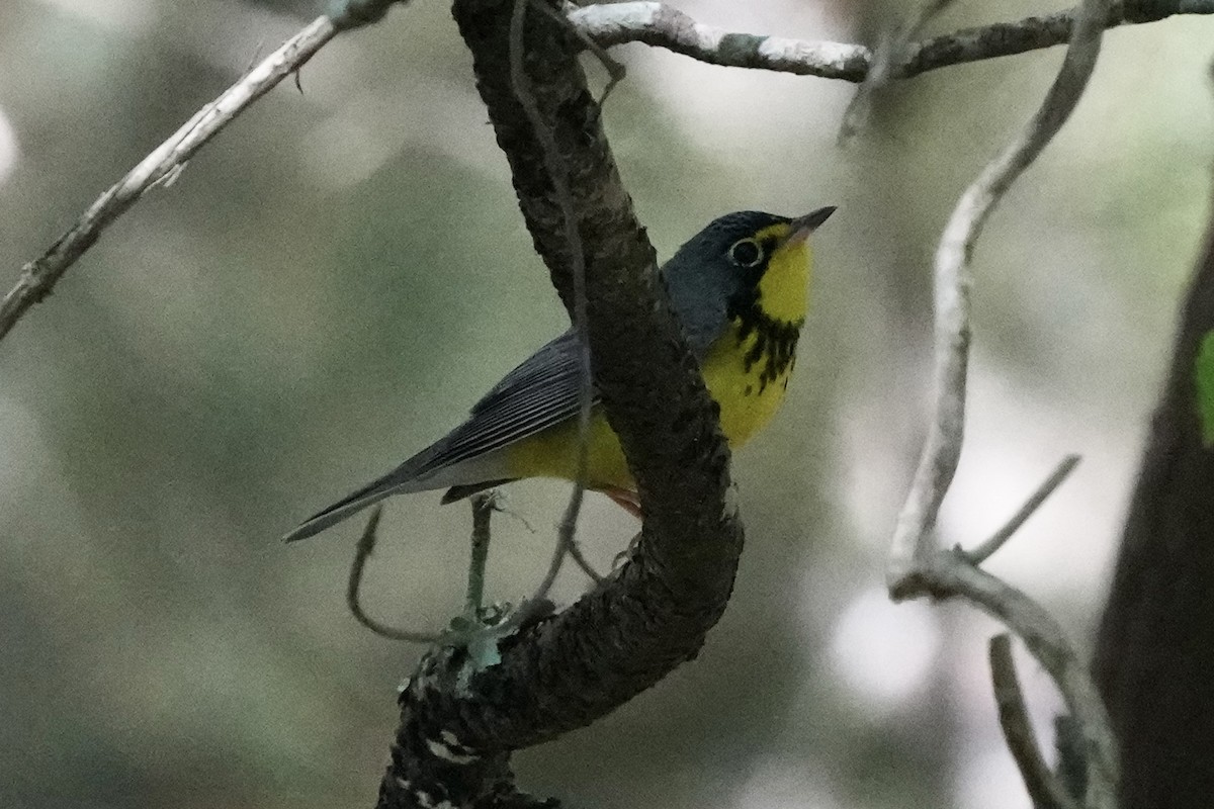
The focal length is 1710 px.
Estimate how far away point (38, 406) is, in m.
0.382
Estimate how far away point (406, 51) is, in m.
0.387
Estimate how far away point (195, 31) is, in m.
0.382
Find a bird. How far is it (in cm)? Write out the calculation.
Pixel: (541, 389)
Opposite edges: (289, 540), (833, 210)
Apparent span = √((833 - 289)² + (540 - 210)²) = 636 px
Real span ≈ 12.6 cm
Distance = focal length × real span / apparent span = 1710 × 12.6 / 636 = 33.9 cm
